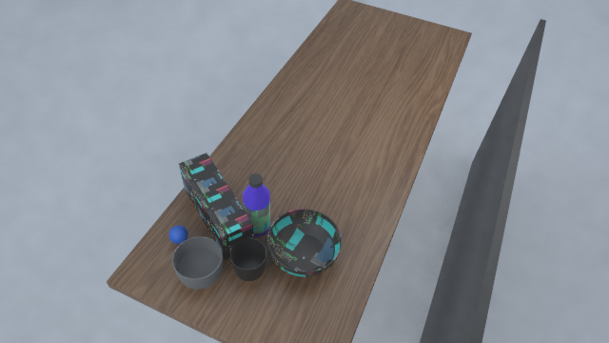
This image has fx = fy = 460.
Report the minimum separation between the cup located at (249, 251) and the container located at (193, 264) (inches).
0.7 inches

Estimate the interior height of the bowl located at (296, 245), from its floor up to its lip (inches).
2.2 inches

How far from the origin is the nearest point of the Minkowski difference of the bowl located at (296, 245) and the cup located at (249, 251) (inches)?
0.3 inches

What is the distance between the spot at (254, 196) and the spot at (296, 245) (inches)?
6.9 inches

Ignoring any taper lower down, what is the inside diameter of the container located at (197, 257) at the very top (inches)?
4.0 inches

